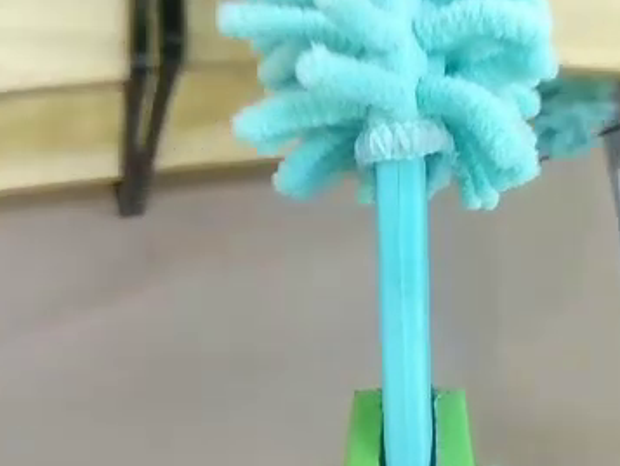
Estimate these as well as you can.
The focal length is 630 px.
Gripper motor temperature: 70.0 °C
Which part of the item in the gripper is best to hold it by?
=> Its straight, rigid stick
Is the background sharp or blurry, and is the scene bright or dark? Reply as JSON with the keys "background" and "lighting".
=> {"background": "blurry", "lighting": "bright"}
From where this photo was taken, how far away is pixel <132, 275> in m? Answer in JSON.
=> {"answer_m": 0.584}
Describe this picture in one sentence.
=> A fluffy teal duster is held by its handle between green gripper fingers, with pale wooden surfaces and a dark metal support blurred behind it.
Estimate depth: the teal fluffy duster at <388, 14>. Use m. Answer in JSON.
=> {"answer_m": 0.106}
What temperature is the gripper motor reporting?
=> 70.0 °C
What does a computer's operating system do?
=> It manages the computer's hardware and lets other programs run on it.
